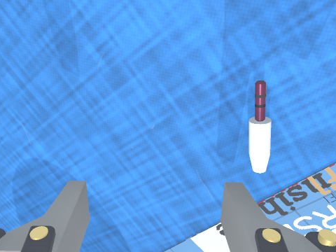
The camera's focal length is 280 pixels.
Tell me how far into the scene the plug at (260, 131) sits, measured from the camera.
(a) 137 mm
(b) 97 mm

b

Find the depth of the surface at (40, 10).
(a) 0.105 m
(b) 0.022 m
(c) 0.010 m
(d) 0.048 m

a

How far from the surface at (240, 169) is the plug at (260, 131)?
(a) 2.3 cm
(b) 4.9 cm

a

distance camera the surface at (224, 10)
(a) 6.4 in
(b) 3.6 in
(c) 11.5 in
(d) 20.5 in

b

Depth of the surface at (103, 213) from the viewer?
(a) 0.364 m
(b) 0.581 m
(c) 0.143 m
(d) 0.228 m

c

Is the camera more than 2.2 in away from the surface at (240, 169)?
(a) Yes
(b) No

a

